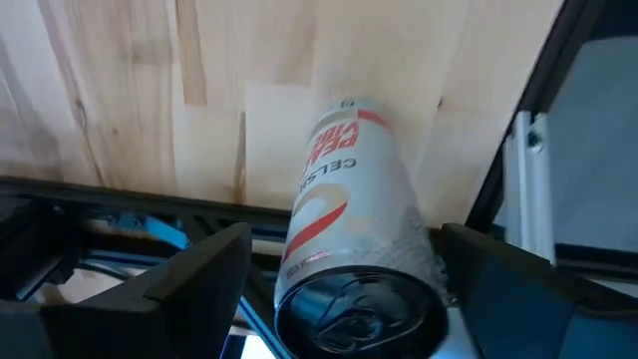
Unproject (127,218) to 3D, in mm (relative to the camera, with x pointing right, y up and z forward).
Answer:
(-160, -30, 264)

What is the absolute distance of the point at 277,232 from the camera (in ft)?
0.870

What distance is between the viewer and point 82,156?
261 mm

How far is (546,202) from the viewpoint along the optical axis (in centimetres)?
20.5

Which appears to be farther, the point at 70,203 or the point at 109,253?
the point at 109,253

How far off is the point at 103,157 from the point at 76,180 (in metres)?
0.042

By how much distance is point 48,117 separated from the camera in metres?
0.244

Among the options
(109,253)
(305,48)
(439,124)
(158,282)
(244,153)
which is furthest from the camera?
(109,253)

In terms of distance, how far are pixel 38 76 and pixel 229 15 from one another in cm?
15.0

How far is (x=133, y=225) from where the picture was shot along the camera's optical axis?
0.266 metres

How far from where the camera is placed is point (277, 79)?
0.217m

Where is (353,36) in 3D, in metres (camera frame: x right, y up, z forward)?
(0.020, 0.090, 0.199)

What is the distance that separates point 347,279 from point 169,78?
7.76 inches

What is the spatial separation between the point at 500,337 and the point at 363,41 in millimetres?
176

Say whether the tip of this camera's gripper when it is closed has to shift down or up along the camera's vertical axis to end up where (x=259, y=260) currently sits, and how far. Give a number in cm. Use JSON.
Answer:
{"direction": "down", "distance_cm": 5.0}

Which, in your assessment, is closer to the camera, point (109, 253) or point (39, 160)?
point (39, 160)

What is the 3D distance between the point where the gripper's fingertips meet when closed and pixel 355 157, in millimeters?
46

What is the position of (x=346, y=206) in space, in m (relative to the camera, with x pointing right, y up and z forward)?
(0.009, -0.009, 0.115)

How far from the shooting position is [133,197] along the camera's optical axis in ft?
0.891

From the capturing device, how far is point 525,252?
8.3 cm

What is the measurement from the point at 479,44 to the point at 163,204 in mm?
261

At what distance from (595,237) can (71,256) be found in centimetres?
43.6

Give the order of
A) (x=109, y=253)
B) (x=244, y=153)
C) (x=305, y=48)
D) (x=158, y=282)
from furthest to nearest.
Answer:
(x=109, y=253) → (x=244, y=153) → (x=305, y=48) → (x=158, y=282)

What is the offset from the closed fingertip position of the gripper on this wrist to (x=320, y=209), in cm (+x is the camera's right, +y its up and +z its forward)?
(-1.0, 0.9, 0.9)

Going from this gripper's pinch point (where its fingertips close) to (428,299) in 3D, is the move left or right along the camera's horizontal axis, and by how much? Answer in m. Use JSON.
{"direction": "right", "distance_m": 0.022}

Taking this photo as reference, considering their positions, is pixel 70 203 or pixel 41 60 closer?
pixel 41 60

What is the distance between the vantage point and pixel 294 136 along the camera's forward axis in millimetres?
238
